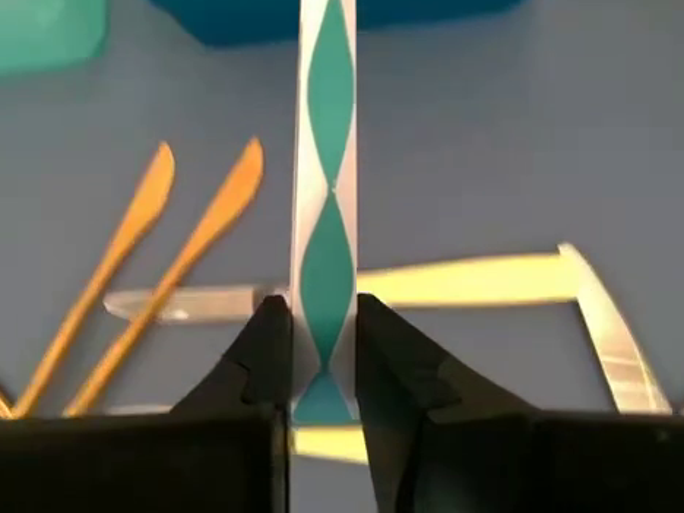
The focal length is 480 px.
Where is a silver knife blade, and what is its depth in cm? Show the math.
Location: (640, 398)
Edges: (592, 341), (626, 323)
Span in pixels = sqrt((626 - 592)**2 + (341 - 323)**2) = 38 px
True span ~ 1.5 cm
Depth = focal length * true span / span in pixels = 480 * 1.5 / 38 = 18.9 cm
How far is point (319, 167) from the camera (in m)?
0.088
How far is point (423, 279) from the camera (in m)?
0.211
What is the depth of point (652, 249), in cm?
20.1
